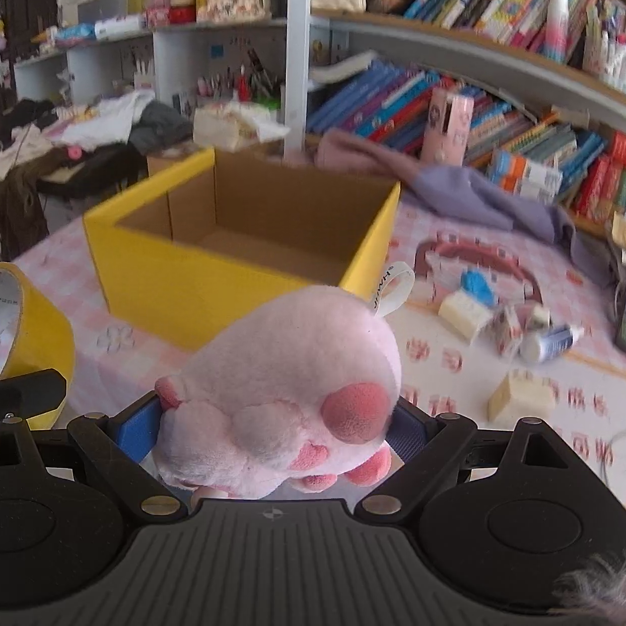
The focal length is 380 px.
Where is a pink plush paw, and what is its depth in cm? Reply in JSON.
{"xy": [283, 390], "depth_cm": 10.5}
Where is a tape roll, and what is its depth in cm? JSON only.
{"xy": [46, 344], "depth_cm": 14.3}
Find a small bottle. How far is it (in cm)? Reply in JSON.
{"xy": [550, 339], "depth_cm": 32.2}
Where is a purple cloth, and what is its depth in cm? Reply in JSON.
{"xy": [475, 193], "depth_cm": 55.7}
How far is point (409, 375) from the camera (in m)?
0.330
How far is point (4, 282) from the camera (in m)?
0.169
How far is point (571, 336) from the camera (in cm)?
32.9
